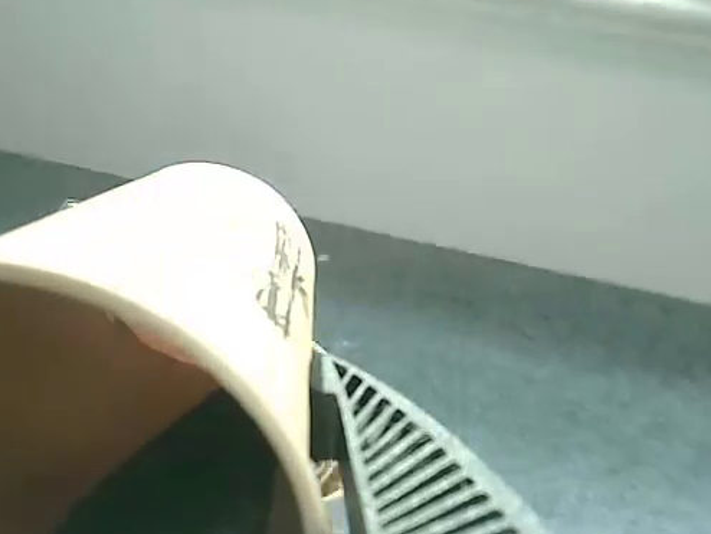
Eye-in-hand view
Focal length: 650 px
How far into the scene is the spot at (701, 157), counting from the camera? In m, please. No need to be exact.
around 0.53 metres

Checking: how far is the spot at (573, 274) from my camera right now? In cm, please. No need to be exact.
around 62 centimetres

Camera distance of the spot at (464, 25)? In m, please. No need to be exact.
around 0.51 metres

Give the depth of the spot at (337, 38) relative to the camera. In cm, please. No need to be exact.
around 53 centimetres

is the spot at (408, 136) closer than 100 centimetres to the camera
yes

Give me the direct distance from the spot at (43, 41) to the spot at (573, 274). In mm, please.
around 543 millimetres

